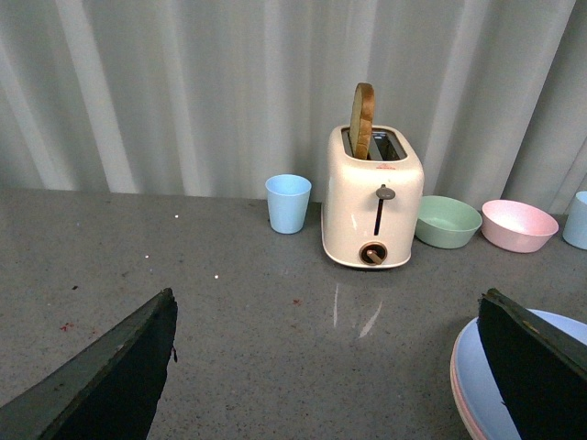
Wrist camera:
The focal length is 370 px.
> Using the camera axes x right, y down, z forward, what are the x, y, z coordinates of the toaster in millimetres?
(106, -40, 483)
